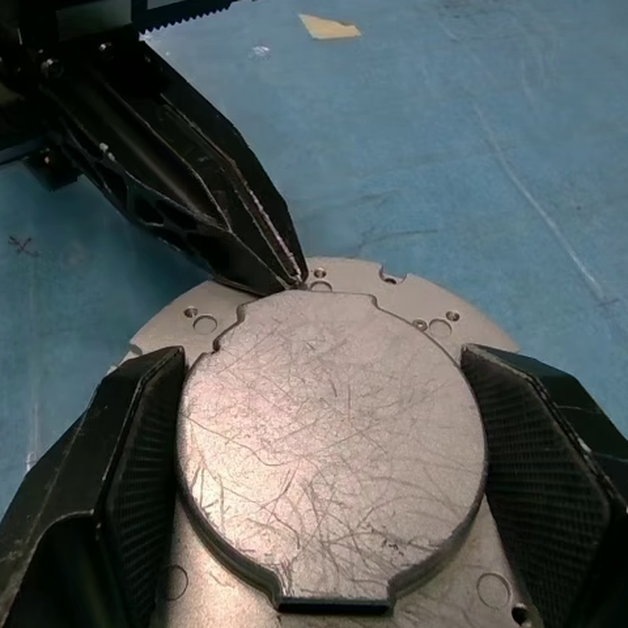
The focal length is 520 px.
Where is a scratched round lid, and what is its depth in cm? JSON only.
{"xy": [332, 445], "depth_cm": 8.2}
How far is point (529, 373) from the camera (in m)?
0.081
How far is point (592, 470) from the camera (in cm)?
6.3
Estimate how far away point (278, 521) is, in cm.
7.4
